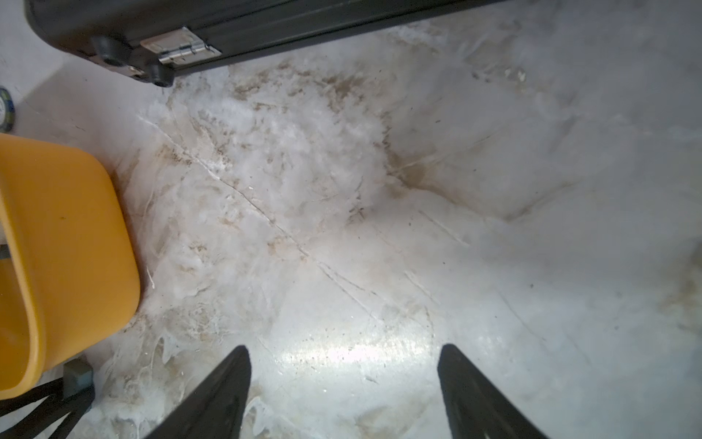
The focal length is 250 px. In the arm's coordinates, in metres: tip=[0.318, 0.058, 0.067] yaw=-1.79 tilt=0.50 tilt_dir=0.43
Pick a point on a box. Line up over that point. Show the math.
Box: pixel (68, 228)
Going straight down, the gripper lands at: (375, 303)
Gap right in the image ≈ -0.194 m
Gap up in the image ≈ 0.038 m
Image right, in the arm's axes = (cos(yaw), sin(yaw)) = (cos(-1.79), sin(-1.79)) = (-0.217, -0.976)
Image up, in the arm's axes = (-sin(yaw), cos(yaw)) = (0.976, -0.217)
Move = gap right · image right + gap up · image up = -0.194 · (-0.217, -0.976) + 0.038 · (0.976, -0.217) = (0.079, 0.181) m
Target = tip + move = (0.318, 0.058) + (0.079, 0.181) = (0.397, 0.239) m
Length of the move = √(0.079² + 0.181²) = 0.197 m
Lined up before moving (within 0.02 m)? 0.197 ≥ 0.02, so no
